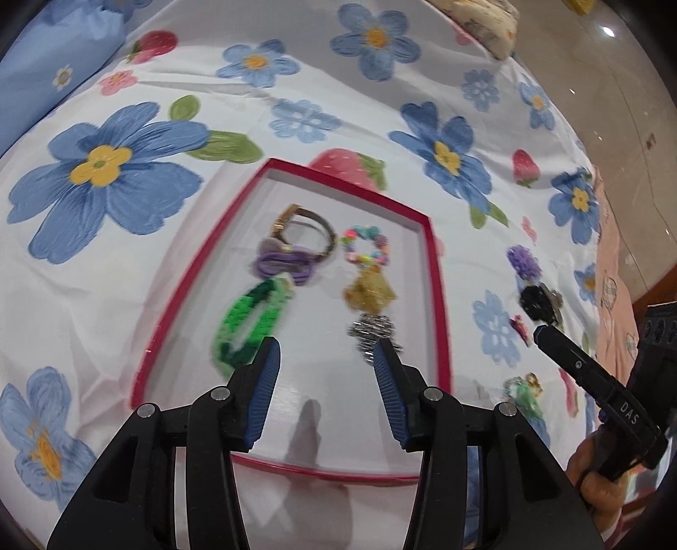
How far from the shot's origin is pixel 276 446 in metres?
0.14

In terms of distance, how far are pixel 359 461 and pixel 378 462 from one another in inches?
0.57

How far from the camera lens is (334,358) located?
191 millimetres

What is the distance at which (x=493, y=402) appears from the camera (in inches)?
8.32

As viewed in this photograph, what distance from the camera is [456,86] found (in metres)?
0.40

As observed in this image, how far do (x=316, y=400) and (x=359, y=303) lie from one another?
0.09 meters

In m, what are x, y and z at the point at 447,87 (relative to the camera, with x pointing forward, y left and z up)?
(0.402, -0.259, 0.407)

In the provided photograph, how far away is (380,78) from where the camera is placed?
0.38m

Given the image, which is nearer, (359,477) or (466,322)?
(359,477)

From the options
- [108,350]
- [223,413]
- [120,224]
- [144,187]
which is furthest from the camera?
[144,187]

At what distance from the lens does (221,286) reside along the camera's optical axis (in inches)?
7.54

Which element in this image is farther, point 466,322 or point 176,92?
point 176,92

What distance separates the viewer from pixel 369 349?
200mm

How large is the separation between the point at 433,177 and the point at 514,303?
0.25m

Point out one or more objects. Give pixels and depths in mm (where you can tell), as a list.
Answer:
- purple bow clip (284, 265): 212 mm
- colourful bead bracelet (366, 246)
- red-rimmed white tray (436, 271): 254 mm
- green braided band (250, 322)
- watch (309, 229): 259 mm
- floor (614, 85)

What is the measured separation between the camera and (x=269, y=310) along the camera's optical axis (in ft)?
0.60

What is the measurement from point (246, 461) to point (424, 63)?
63.6 centimetres

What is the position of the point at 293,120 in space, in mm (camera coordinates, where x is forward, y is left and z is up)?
(356, 52, 249)
